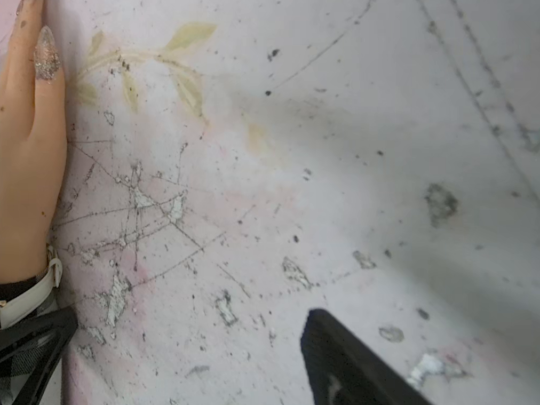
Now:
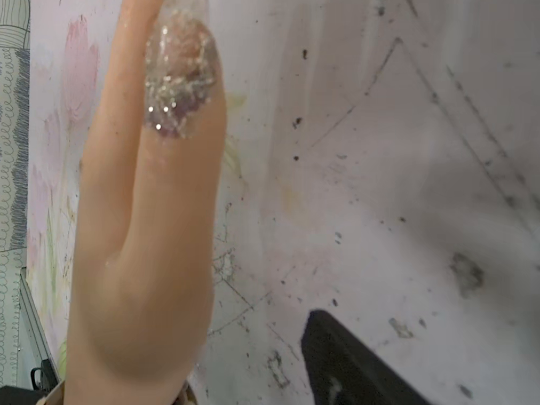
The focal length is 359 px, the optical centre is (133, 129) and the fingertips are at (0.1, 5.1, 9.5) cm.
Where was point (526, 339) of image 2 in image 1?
[490, 261]
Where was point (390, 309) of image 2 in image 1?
[355, 242]
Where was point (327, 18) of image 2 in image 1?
out of view
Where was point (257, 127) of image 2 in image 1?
[226, 60]
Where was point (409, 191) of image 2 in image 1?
[391, 123]
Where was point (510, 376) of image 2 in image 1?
[469, 297]
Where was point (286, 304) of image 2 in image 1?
[242, 244]
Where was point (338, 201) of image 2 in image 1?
[310, 137]
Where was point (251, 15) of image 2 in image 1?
out of view
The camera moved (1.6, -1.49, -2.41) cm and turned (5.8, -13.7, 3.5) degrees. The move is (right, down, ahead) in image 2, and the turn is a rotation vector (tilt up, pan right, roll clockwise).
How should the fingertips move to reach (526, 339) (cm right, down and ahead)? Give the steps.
Match in image 1: (490, 261)
Lens distortion: small
Without the rotation = (490, 261) rotated by (-5.8, 13.7, -3.5) degrees = (764, 328)
Parallax in x = 764 - 526 = 238 px
Pixels from centre = 764 - 133 = 631 px
Depth = (focal length * move right - pixels from centre * move ahead) / parallax = (359 * 1.6 - 631 * (-2.41)) / 238 = (574.4 - (-1520.71)) / 238 = 2095.11 / 238 = 8.8 cm
Right of the camera ~ 9.6 cm
Down from the camera ~ 4.8 cm
Offset = (right, down, depth) - fingertips = (9.6, 4.8, 8.8) - (0.1, 5.1, 9.5) = (9.5, -0.3, -0.7) cm
Between the fingers? no
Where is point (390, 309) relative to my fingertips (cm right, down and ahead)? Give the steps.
Match in image 1: (355, 242)
Lens distortion: small
Without the rotation = (355, 242) rotated by (-5.8, 13.7, -3.5) degrees = (522, 293)
Parallax in x = 522 - 390 = 132 px
Pixels from centre = 522 - 133 = 389 px
Depth = (focal length * move right - pixels from centre * move ahead) / parallax = (359 * 1.6 - 389 * (-2.41)) / 132 = (574.4 - (-937.49)) / 132 = 1511.89 / 132 = 11.5 cm
Right of the camera ~ 8.3 cm
Down from the camera ~ 5.4 cm
Offset = (right, down, depth) - fingertips = (8.3, 5.4, 11.5) - (0.1, 5.1, 9.5) = (8.2, 0.3, 2.0) cm
Between the fingers? no
